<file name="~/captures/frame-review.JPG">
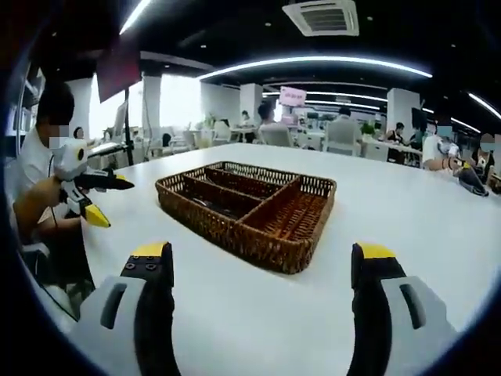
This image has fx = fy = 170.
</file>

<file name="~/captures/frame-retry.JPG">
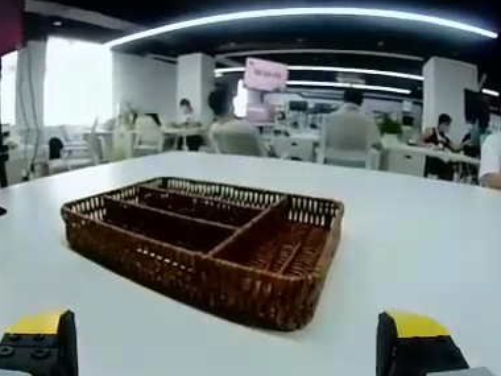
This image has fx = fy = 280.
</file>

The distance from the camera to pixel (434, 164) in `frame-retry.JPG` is 2558 mm.
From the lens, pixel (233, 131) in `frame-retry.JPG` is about 2111 mm away.
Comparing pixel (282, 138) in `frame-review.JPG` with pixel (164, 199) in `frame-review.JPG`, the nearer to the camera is pixel (164, 199) in `frame-review.JPG`.
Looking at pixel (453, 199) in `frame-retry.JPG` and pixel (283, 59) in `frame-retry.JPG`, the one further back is pixel (283, 59) in `frame-retry.JPG`.
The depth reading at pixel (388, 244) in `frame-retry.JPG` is 383 mm.
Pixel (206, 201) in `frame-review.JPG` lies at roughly 351 mm from the camera.
